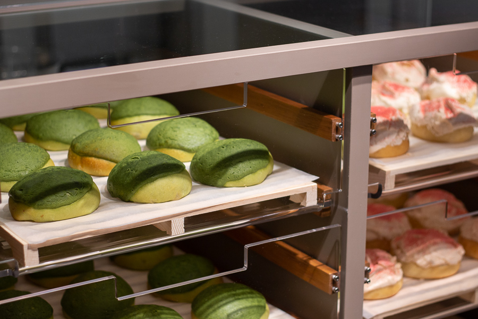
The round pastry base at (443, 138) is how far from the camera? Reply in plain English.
The round pastry base at (443, 138) is at a depth of 1175 mm.

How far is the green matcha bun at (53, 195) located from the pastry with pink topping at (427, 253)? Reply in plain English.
The distance separating the green matcha bun at (53, 195) and the pastry with pink topping at (427, 253) is roughly 554 mm.

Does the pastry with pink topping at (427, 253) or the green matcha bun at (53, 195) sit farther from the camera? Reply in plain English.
Of the pastry with pink topping at (427, 253) and the green matcha bun at (53, 195), the one sitting further away is the pastry with pink topping.

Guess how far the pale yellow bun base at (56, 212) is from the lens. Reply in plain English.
The range from the camera to the pale yellow bun base at (56, 212) is 898 mm.

